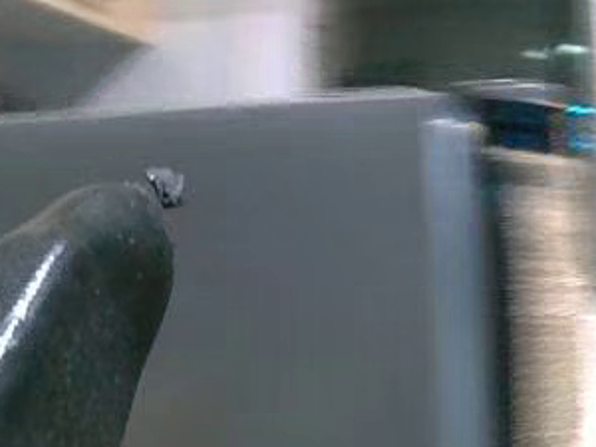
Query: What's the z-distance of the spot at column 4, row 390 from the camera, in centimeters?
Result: 6.5 cm
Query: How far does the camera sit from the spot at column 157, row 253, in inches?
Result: 3.7 in
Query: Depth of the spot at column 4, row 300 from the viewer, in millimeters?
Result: 69 mm
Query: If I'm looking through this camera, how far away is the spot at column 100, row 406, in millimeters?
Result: 82 mm
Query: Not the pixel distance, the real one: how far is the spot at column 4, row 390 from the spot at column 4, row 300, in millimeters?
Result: 8 mm
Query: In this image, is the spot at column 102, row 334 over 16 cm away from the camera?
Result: no
